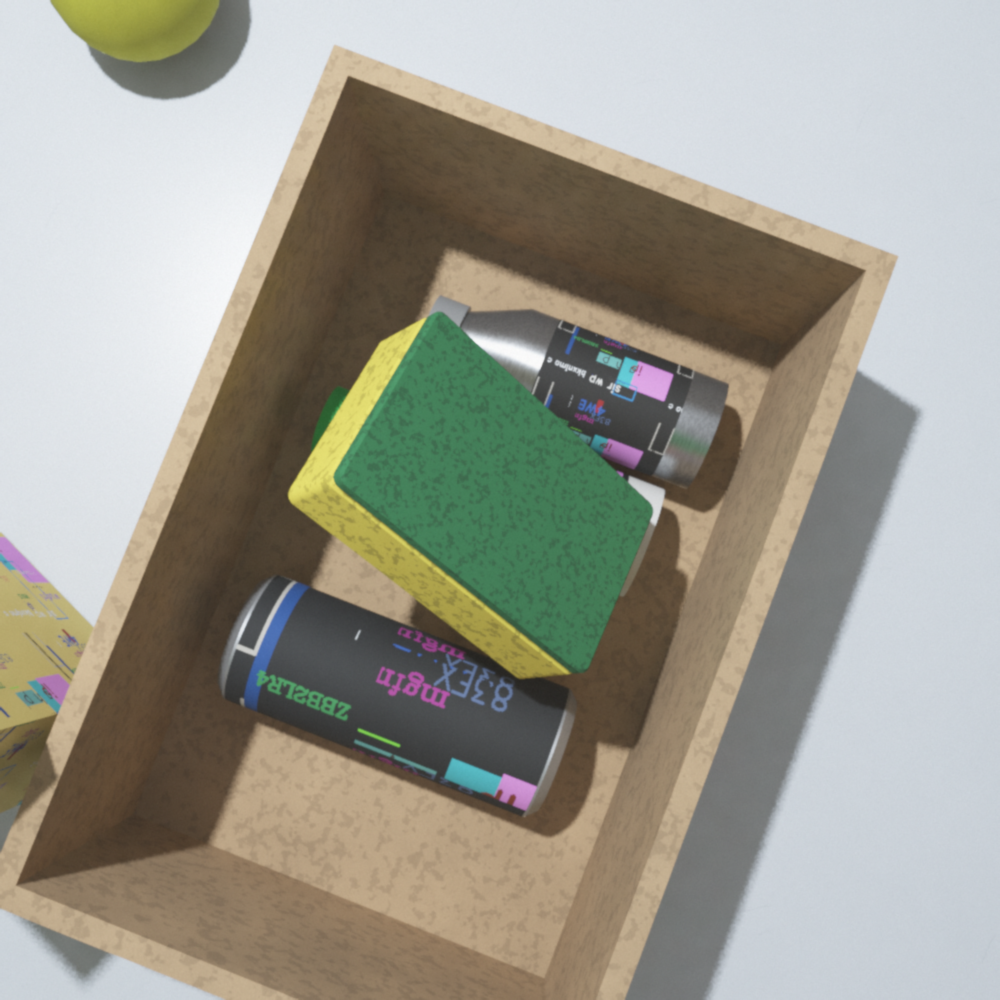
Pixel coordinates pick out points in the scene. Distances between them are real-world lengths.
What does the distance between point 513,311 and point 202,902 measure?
251 millimetres

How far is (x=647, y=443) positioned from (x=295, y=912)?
22.5 cm

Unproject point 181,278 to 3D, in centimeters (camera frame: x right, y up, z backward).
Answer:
(-13.8, 9.6, -50.4)

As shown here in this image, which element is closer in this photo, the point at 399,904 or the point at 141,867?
the point at 141,867

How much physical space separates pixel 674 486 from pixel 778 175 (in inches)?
5.69

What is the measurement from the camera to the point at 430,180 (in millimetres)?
461

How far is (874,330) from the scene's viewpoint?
0.501m

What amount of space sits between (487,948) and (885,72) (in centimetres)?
41.3

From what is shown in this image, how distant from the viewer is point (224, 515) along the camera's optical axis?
44.5 centimetres

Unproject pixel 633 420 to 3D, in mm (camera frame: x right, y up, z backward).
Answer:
(52, 31, -451)

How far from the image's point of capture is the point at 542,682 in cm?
45.3

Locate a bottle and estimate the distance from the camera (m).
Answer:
(604, 388), 0.450 m

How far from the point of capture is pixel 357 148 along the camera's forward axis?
1.420ft

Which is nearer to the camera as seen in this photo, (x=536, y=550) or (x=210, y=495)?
(x=536, y=550)

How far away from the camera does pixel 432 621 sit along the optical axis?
48.9 cm

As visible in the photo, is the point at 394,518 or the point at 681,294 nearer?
the point at 394,518

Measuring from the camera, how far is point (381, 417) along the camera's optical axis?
35.4cm

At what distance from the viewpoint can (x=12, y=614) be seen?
42.6cm
